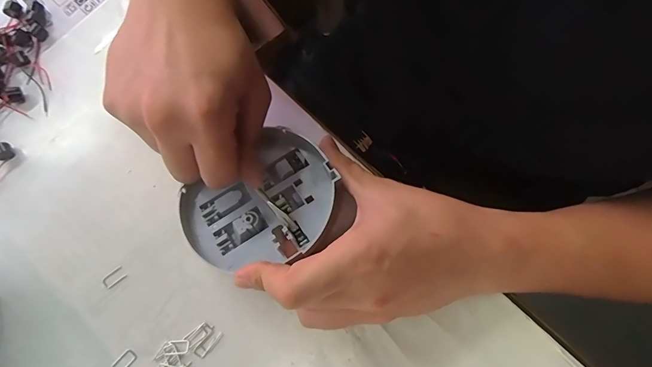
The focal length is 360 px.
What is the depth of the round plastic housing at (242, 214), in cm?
25.1
